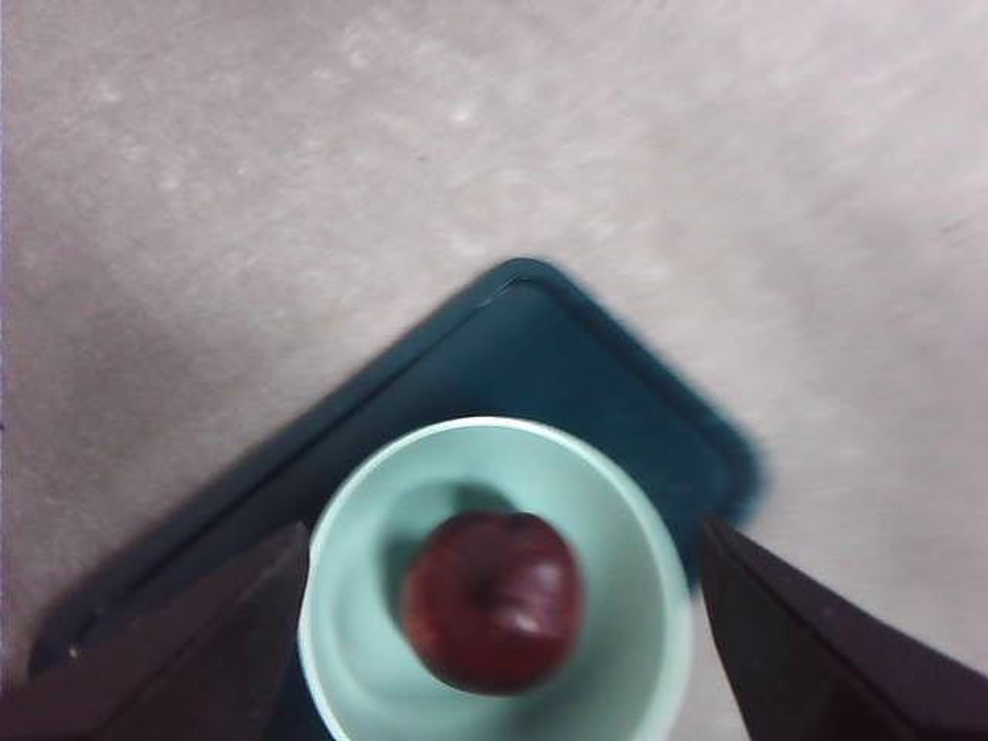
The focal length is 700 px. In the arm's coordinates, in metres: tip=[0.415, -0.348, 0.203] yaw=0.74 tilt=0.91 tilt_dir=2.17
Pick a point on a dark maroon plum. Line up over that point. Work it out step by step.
Dark maroon plum: at (494, 599)
Going straight down, the gripper lands at: (445, 657)
Error right in the image ≈ 0.014 m
Error up in the image ≈ 0.016 m
Image right, in the arm's axes = (cos(yaw), sin(yaw)) = (cos(0.74), sin(0.74)) = (0.738, 0.674)
Image up, in the arm's axes = (-sin(yaw), cos(yaw)) = (-0.674, 0.738)
Move = error right × image right + error up × image up = 0.014 × (0.738, 0.674) + 0.016 × (-0.674, 0.738) = (0.000, 0.021) m
Target = tip + move = (0.415, -0.348) + (0.000, 0.021) = (0.415, -0.327) m
Length of the move = √(0.000² + 0.021²) = 0.021 m
Lined up before the move (within 0.02 m)? 0.021 ≥ 0.02, so no
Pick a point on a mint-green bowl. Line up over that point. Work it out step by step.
Mint-green bowl: at (632, 534)
Going straight down, the gripper lands at: (445, 657)
Error right in the image ≈ 0.065 m
Error up in the image ≈ 0.042 m
Image right, in the arm's axes = (cos(yaw), sin(yaw)) = (cos(0.74), sin(0.74)) = (0.738, 0.674)
Image up, in the arm's axes = (-sin(yaw), cos(yaw)) = (-0.674, 0.738)
Move = error right × image right + error up × image up = 0.065 × (0.738, 0.674) + 0.042 × (-0.674, 0.738) = (0.020, 0.075) m
Target = tip + move = (0.415, -0.348) + (0.020, 0.075) = (0.435, -0.273) m
Length of the move = √(0.020² + 0.075²) = 0.078 m
Lined up before the move (within 0.02 m)? 0.078 ≥ 0.02, so no
